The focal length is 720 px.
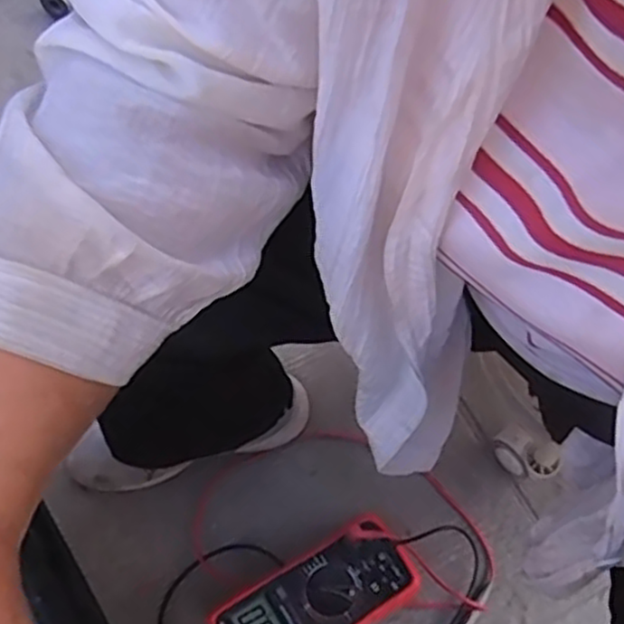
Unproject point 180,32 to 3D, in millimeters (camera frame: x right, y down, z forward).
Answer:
(-51, -108, 283)

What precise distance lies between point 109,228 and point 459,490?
0.612 meters

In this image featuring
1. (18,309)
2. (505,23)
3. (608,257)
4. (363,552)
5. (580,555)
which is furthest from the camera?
(363,552)

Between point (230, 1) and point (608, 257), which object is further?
point (230, 1)

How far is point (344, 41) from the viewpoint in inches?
10.42

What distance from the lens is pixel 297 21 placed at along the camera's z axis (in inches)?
10.71

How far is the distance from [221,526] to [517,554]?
31.6 centimetres

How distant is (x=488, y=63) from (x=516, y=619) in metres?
0.647

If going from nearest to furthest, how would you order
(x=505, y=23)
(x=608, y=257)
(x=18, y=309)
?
(x=505, y=23) → (x=608, y=257) → (x=18, y=309)

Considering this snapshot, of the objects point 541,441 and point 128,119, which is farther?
point 541,441

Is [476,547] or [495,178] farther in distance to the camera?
[476,547]

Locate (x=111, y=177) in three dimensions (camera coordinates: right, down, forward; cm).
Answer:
(-7.7, -5.2, 28.4)

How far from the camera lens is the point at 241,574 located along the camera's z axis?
748mm

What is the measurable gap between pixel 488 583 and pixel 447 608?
0.050 meters

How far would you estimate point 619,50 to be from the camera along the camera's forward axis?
21.4 cm

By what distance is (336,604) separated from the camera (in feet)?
2.219

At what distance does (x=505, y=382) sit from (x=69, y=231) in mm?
581

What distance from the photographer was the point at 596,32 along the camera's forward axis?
8.51 inches

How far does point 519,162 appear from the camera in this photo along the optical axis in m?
0.257

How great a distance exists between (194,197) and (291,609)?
0.498 metres

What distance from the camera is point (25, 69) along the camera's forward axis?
1.246 metres

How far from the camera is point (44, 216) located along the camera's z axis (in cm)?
26.2

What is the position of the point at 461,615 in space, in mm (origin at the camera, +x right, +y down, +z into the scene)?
(150, 304, 709)
